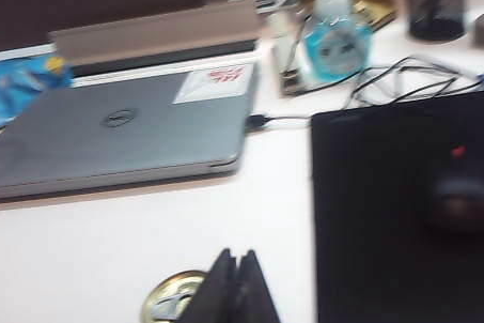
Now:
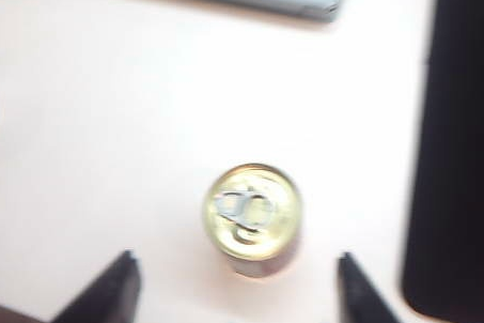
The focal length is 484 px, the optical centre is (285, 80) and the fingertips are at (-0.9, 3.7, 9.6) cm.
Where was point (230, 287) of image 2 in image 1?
out of view
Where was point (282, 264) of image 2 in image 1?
out of view
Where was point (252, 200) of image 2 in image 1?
[181, 300]
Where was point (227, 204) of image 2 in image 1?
[161, 309]
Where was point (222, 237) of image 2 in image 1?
out of view
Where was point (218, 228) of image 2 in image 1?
out of view
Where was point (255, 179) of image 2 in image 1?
[182, 284]
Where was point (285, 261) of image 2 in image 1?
out of view
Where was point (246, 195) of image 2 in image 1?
[175, 298]
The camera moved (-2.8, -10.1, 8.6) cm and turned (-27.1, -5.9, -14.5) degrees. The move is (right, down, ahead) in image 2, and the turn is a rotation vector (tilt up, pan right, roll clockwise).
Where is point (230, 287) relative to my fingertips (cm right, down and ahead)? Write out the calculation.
Same point in image 1: out of view, so can't triangulate
Depth ~ 27.4 cm
Right of the camera = (x - centre x) * depth / focal length = (230 - 285) * 27.4 / 484 = -3.1 cm
Down from the camera = (y - centre y) * depth / focal length = (287 - 80) * 27.4 / 484 = 11.7 cm
From the fingertips = (right, down, depth) - fingertips = (-3.1, 11.7, 27.4) - (-0.9, 3.7, 9.6) = (-2.2, 8.0, 17.8) cm
If I closed now, would that point be between the fingertips? no
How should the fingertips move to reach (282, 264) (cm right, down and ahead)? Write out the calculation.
Same point in image 1: out of view, so can't triangulate
Depth ~ 27.0 cm
Right of the camera = (x - centre x) * depth / focal length = (282 - 285) * 27.0 / 484 = -0.2 cm
Down from the camera = (y - centre y) * depth / focal length = (264 - 80) * 27.0 / 484 = 10.3 cm
From the fingertips = (right, down, depth) - fingertips = (-0.2, 10.3, 27.0) - (-0.9, 3.7, 9.6) = (0.7, 6.6, 17.4) cm
If I closed now, would that point be between the fingertips? no
